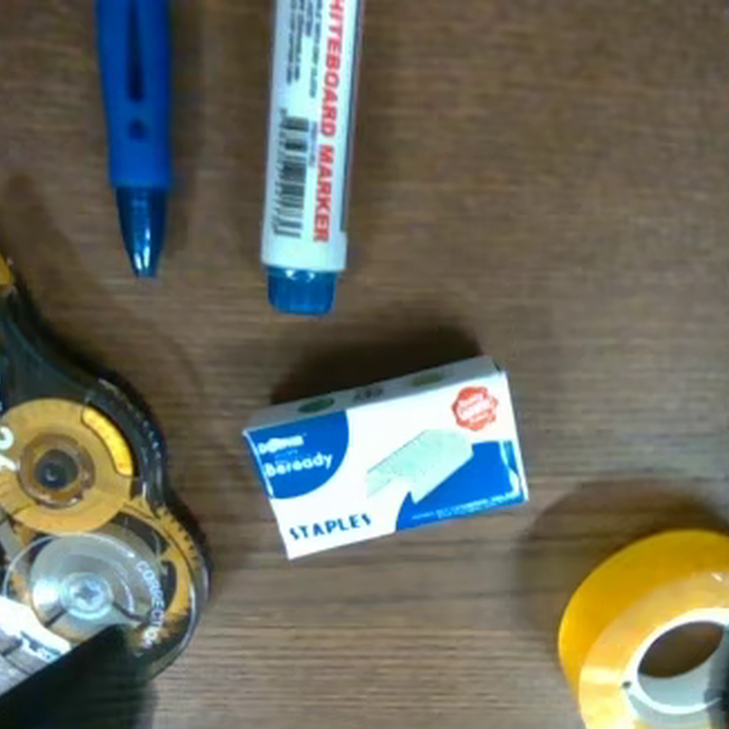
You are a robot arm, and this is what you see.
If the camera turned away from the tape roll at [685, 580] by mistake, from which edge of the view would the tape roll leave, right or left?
right
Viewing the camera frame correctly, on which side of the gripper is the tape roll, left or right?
right
